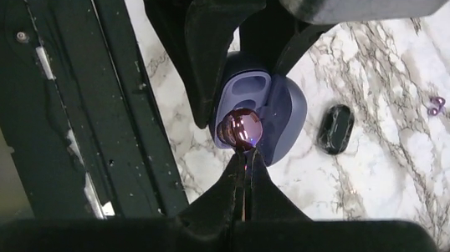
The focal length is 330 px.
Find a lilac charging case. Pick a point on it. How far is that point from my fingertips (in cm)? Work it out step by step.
Where the fingertips would meet: at (248, 159), depth: about 14.9 cm
Lilac charging case: at (274, 97), depth: about 17.2 cm
Forward = object depth - fingertip depth = 17.2 - 14.9 = 2.3 cm
Right of the fingertips: about 1.3 cm
Down from the fingertips: about -3.0 cm
Total distance = sqrt(forward^2 + right^2 + down^2) = sqrt(2.3^2 + 1.3^2 + (-3.0)^2) = 4.0 cm
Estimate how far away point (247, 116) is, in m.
0.14
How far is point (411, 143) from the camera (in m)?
0.47
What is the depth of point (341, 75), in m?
0.44
